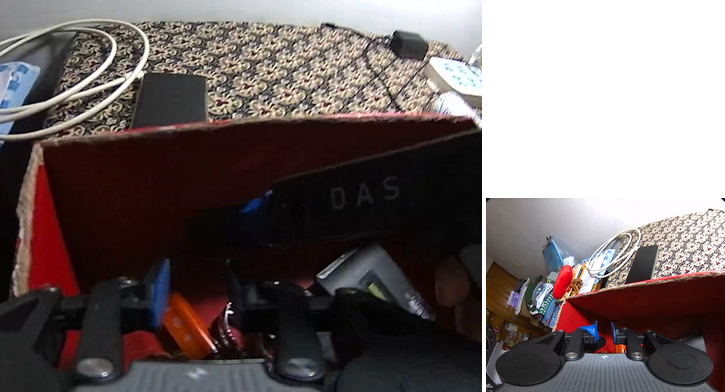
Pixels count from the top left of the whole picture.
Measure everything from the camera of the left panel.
Which is at a greater distance from the camera, the point at [269, 50] or the black phone at pixel [170, 100]? Answer: the point at [269, 50]
Estimate depth: the white box at pixel [467, 82]. Measure in centimetres. Answer: 46.5 centimetres
Is the patterned cloth at pixel [283, 69] set back farther from the camera than the red cardboard box at pixel [142, 187]? Yes or no? Answer: yes
distance from camera to the point at [158, 31], in centimetres? Answer: 45.3 centimetres
What is the true 3D distance from the black phone at pixel [170, 100] to the red cardboard box at pixel [142, 187], in centimetres? Answer: 19.7 centimetres
From the camera, how far is the point at [355, 318], in centimetres? Answer: 8.1 centimetres
